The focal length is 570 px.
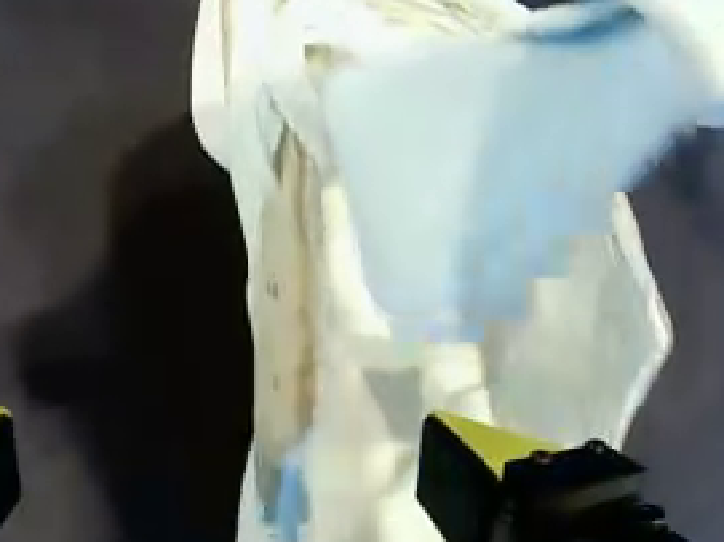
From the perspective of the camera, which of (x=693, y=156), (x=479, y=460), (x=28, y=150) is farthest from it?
(x=693, y=156)

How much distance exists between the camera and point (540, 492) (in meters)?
0.075

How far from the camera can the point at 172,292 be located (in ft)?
0.603

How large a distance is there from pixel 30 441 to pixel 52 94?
0.127m

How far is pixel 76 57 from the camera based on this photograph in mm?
174

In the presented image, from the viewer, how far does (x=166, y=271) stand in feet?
0.602

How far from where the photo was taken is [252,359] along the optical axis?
19.2cm

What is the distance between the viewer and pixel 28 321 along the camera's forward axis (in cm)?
17.0

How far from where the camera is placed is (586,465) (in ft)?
0.264

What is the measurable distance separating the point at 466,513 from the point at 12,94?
0.194 meters

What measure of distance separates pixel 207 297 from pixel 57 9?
123mm

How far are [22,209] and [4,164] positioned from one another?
0.061 feet

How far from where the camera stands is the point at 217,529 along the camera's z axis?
0.188m

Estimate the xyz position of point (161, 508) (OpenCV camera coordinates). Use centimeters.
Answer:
(-6.7, 8.8, 18.2)

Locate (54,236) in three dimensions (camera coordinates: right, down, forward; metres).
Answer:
(-0.104, -0.010, 0.173)

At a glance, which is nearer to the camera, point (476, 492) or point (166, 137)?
point (476, 492)

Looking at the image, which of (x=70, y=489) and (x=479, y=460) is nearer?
(x=479, y=460)

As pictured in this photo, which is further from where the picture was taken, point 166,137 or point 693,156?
point 693,156

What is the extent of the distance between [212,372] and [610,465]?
141 mm

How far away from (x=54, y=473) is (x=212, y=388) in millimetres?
67

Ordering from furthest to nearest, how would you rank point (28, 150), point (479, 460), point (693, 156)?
1. point (693, 156)
2. point (28, 150)
3. point (479, 460)

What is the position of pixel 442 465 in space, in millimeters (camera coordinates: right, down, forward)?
(16, 37, 102)

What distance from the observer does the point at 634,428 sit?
0.236 meters
